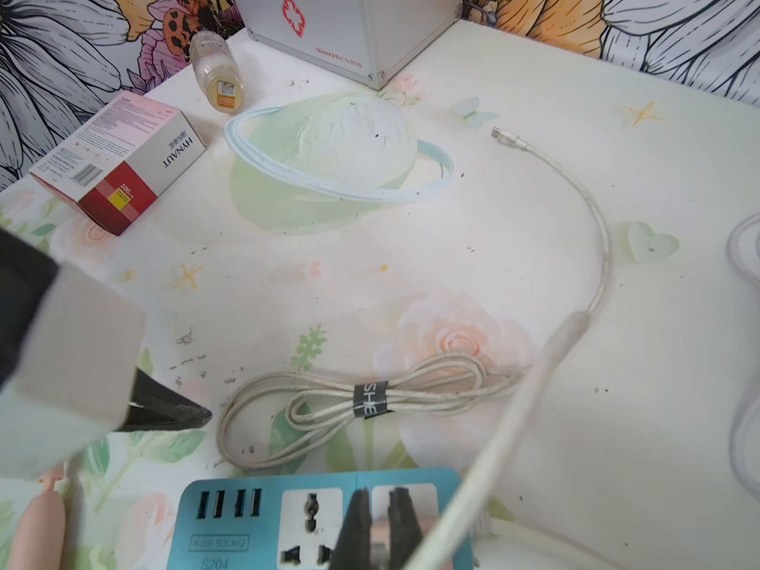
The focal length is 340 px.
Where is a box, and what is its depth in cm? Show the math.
Location: (135, 146)
Endpoints: (73, 202), (171, 106)
Apparent span = sqrt((171 - 73)^2 + (202 - 106)^2) = 137 px
True span ≈ 12.8 cm
Depth = focal length * true span / apparent span = 340 * 12.8 / 137 = 31.8 cm
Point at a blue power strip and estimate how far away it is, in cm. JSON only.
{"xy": [227, 552], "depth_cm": 17.7}
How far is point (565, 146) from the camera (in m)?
0.302
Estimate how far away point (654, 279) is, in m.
0.235
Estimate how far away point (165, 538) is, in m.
0.212
